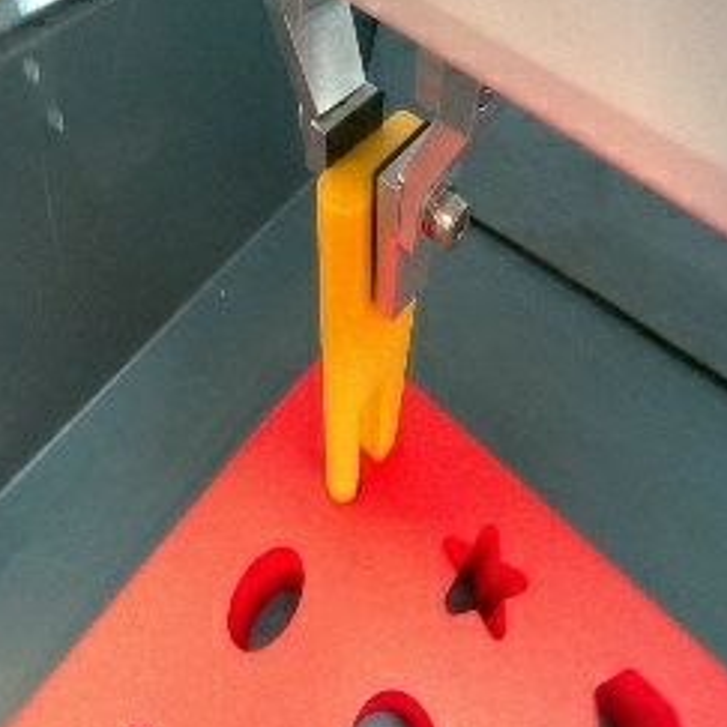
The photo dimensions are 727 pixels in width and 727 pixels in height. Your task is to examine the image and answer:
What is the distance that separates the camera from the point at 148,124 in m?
0.275

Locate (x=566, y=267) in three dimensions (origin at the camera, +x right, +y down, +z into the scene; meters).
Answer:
(0.153, -0.054, 0.354)

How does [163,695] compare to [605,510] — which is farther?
[605,510]

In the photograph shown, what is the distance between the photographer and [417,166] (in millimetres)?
113

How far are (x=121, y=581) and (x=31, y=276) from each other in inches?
5.24

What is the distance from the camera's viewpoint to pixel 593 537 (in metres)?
0.269

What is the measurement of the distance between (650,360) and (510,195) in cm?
13.4

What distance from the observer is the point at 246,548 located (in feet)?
0.672

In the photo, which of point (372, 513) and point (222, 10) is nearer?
point (372, 513)

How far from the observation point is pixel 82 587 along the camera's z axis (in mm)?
239

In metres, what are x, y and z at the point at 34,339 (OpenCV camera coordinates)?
(-0.185, -0.010, 0.254)

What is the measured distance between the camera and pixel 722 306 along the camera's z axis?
314mm

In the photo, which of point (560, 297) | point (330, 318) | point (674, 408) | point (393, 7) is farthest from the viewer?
point (560, 297)

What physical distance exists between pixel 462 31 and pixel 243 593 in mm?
189

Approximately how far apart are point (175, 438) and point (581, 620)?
22.9 cm

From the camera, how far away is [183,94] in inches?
11.31

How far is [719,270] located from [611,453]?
0.120 meters

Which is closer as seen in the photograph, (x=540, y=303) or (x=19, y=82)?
(x=19, y=82)

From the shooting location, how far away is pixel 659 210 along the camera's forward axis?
0.323 meters

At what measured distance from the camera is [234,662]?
0.184 meters

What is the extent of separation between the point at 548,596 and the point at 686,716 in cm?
5.7

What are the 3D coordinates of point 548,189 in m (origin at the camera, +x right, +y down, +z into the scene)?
(0.139, -0.098, 0.352)

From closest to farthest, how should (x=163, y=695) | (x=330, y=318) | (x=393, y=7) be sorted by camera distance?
(x=393, y=7), (x=330, y=318), (x=163, y=695)
